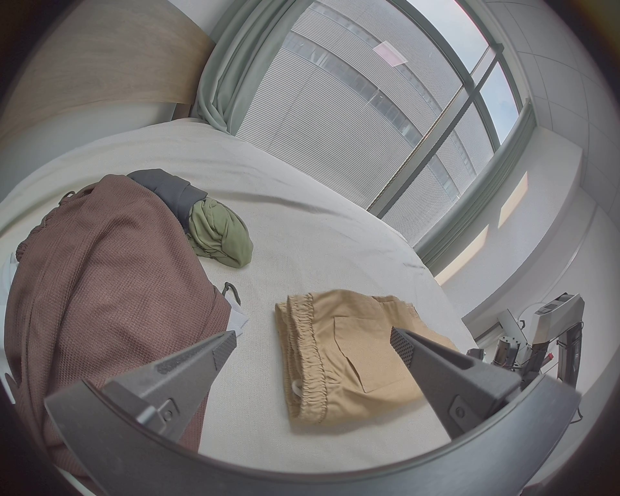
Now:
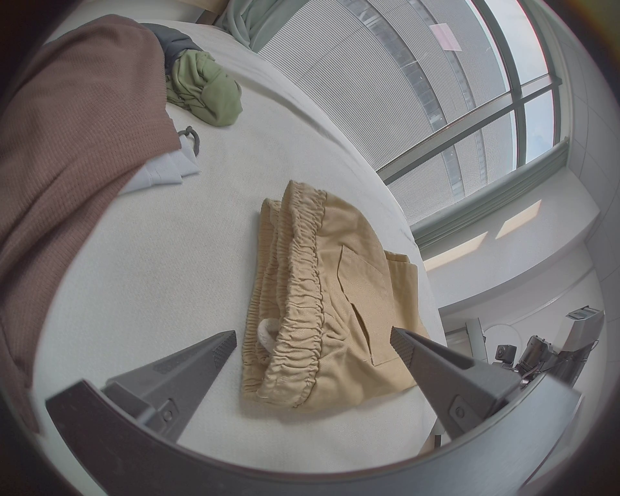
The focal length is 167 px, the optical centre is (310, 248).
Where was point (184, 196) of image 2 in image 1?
[247, 340]
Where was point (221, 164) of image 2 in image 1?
[257, 304]
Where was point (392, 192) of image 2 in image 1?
[392, 221]
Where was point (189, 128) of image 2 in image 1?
[226, 283]
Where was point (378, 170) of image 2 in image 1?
[372, 204]
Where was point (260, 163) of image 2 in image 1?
[279, 286]
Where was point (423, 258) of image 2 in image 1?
[435, 273]
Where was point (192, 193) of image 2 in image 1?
[250, 336]
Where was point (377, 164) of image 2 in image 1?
[370, 198]
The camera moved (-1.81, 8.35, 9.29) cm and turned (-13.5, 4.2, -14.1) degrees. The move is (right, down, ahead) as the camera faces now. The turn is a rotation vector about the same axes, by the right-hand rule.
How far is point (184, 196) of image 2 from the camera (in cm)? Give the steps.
In image 1: (247, 340)
Lens distortion: too large to triangulate
Depth: about 10.2 cm
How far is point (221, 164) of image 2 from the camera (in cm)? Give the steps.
In image 1: (257, 304)
Lens distortion: too large to triangulate
Depth: about 13.9 cm
